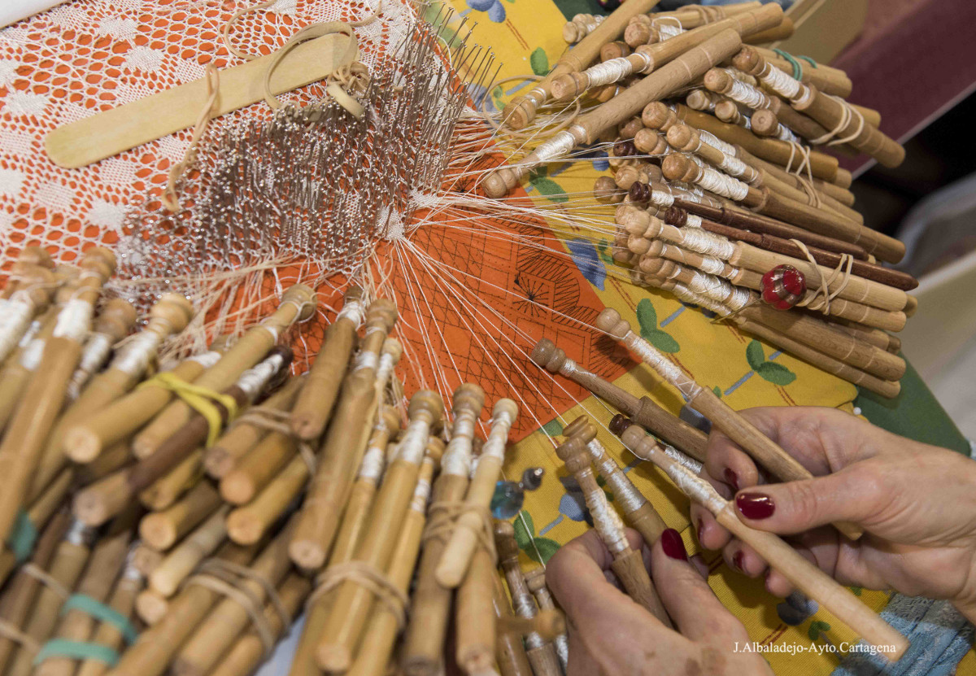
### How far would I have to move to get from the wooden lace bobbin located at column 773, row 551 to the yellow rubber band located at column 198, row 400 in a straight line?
roughly 22.9 cm

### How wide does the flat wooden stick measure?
Close to 1.6 cm.

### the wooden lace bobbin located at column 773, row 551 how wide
Somewhere near 1.0 cm.

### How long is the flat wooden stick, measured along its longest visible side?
Around 14.9 cm long.

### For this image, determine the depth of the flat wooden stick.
35.5 cm.

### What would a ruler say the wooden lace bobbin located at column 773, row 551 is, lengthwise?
I'd say 14.3 cm.

